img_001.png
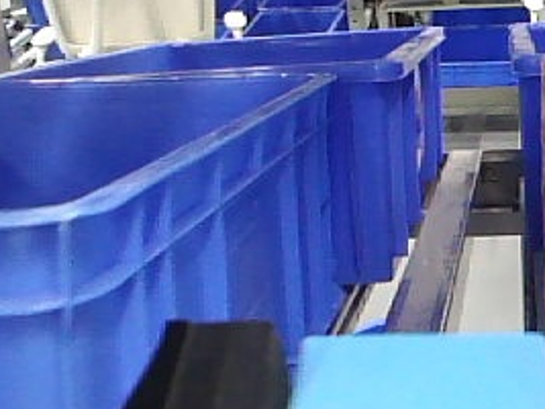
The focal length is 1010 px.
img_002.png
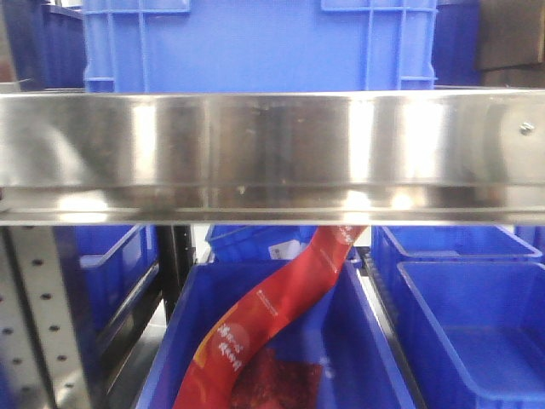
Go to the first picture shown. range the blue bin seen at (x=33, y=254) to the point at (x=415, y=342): 23.1 centimetres.
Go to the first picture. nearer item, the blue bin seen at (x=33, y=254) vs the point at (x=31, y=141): The blue bin seen at (x=33, y=254).
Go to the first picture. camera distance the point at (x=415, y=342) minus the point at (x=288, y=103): -43.8 centimetres.
